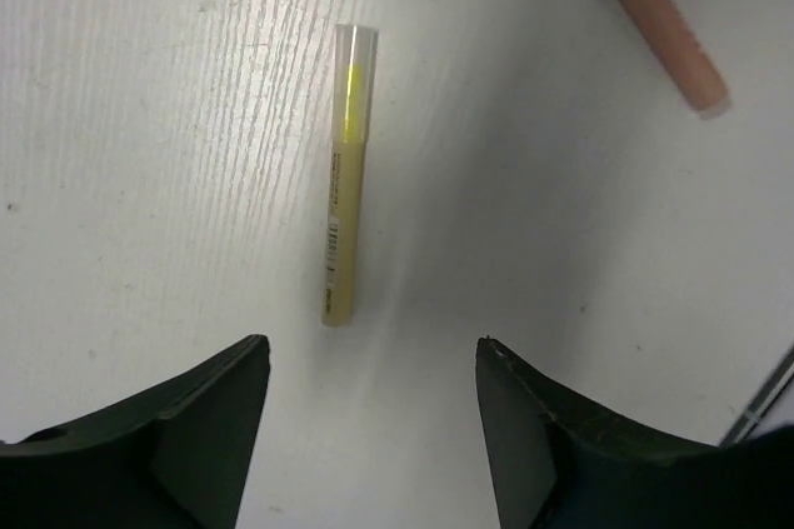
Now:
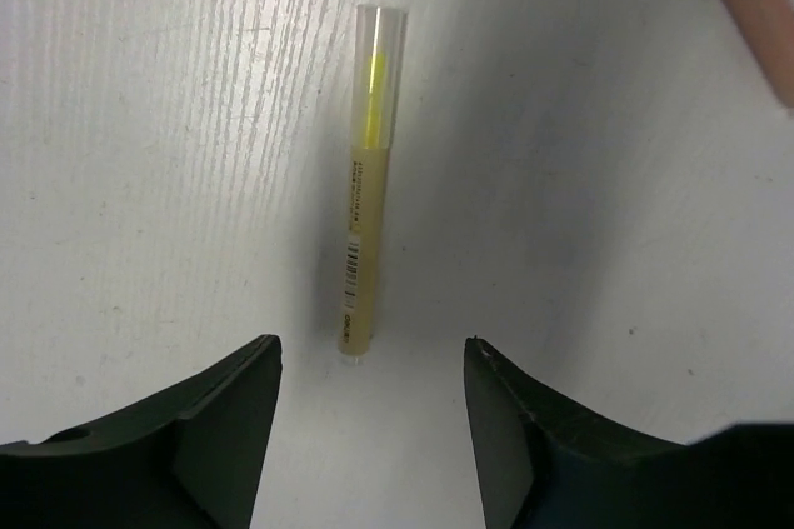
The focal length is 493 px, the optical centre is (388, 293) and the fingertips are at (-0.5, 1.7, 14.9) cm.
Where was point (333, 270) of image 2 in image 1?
[318, 249]
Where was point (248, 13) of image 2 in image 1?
[249, 31]
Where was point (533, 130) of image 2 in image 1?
[488, 129]
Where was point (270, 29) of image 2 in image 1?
[268, 45]
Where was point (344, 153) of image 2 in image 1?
[327, 147]
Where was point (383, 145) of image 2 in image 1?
[359, 140]
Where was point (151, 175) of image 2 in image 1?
[165, 167]
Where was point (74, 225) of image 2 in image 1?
[95, 211]
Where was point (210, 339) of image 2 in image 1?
[211, 315]
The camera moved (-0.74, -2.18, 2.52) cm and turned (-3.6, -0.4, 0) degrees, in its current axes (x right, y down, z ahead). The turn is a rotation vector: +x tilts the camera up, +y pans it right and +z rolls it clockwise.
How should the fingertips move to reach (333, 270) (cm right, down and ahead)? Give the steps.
In image 1: (318, 249)
Lens distortion: small
With the camera's turn undone = (318, 249) rotated by (3.6, 0.4, 0) degrees = (321, 218)
Parallax in y = 218 − 270 = -52 px
Pixels from centre = 218 − 293 = -75 px
Depth = (focal length × move down − pixels from centre × move ahead) ÷ parallax = (493 × (-2.18) − (-75) × 2.52) ÷ (-52) = (-1074.74 − (-189)) ÷ (-52) = -885.74 ÷ (-52) = 17.0 cm
Right of the camera = (x − centre x) × depth ÷ focal length = (333 − 388) × 17.0 ÷ 493 = -1.9 cm
Down from the camera = (y − centre y) × depth ÷ focal length = (270 − 293) × 17.0 ÷ 493 = -0.8 cm
From the fingertips = (right, down, depth) − fingertips = (-1.9, -0.8, 17.0) − (-0.5, 1.7, 14.9) = (-1.4, -2.5, 2.1) cm
If I closed now, would that point be between the fingertips? no
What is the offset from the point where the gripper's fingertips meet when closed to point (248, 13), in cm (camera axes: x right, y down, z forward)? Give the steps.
In image 1: (249, 31)
Lens distortion: small
With the camera's turn undone = (249, 31) rotated by (3.6, 0.4, 0) degrees = (248, -10)
Parallax in y = -10 − 13 = -23 px
Pixels from centre = -10 − 293 = -303 px
Depth = (focal length × move down − pixels from centre × move ahead) ÷ parallax = (493 × (-2.18) − (-303) × 2.52) ÷ (-23) = (-1074.74 − (-763.56)) ÷ (-23) = -311.18 ÷ (-23) = 13.5 cm
Right of the camera ≈ -3.9 cm
Down from the camera ≈ -7.8 cm
From the fingertips = (right, down, depth) − fingertips = (-3.9, -7.8, 13.5) − (-0.5, 1.7, 14.9) = (-3.4, -9.5, -1.4) cm
If I closed now, would that point be between the fingertips? no
